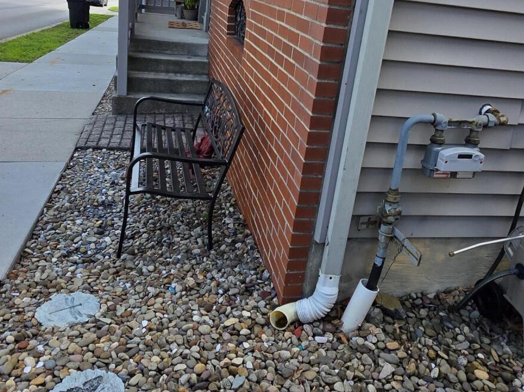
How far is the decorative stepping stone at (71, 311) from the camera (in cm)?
190.9
